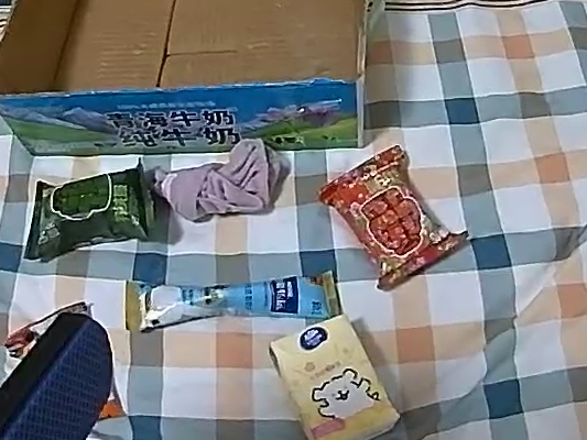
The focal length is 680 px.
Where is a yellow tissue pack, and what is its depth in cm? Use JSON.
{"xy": [340, 397], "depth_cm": 45.0}
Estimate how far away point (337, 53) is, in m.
0.669
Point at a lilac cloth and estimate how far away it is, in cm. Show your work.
Location: (242, 184)
Edges: (173, 208), (282, 163)
Apparent size = √((282 - 173)² + (208 - 163)²) = 118 px
Physical size ≈ 10.2 cm
Distance from the camera = focal length × physical size / apparent size = 680 × 10.2 / 118 = 58.8 cm
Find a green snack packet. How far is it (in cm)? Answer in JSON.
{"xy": [96, 209], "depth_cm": 52.3}
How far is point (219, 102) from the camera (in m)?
0.534
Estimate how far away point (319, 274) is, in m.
0.547
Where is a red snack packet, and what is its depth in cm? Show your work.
Location: (377, 199)
Edges: (358, 166), (426, 266)
Apparent size = √((426 - 358)² + (266 - 166)²) = 121 px
Physical size ≈ 10.3 cm
Distance from the camera = focal length × physical size / apparent size = 680 × 10.3 / 121 = 57.9 cm
